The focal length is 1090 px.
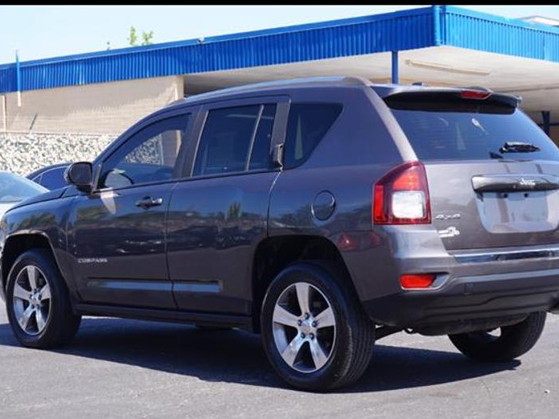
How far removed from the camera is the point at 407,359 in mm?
7707

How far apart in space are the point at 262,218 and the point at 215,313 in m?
0.82

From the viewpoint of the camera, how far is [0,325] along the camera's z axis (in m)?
10.2

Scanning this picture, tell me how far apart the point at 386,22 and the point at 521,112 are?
1657 cm

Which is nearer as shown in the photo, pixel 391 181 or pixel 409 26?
pixel 391 181

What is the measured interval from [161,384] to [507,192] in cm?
251

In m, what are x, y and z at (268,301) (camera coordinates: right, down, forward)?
(-0.07, 0.57, 6.79)

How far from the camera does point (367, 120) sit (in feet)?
21.6

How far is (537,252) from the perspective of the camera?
21.5ft

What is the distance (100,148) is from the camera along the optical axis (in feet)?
91.2

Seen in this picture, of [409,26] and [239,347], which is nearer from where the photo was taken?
[239,347]

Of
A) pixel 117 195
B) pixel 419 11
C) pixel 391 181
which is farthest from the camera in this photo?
pixel 419 11

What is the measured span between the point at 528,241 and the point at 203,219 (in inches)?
84.1

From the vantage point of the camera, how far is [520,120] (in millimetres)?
7193

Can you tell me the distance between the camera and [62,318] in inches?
332

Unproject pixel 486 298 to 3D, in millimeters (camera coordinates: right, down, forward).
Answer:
(1200, 518, 6302)

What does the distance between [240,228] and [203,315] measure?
73 centimetres

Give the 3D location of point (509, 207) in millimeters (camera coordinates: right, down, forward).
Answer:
(1378, -15, 6504)

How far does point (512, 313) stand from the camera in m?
6.54

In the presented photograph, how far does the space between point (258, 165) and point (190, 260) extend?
0.81 m

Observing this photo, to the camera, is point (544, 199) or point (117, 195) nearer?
point (544, 199)

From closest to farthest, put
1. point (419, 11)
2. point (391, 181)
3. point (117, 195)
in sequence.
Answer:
point (391, 181)
point (117, 195)
point (419, 11)

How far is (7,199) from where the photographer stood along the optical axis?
14406 millimetres
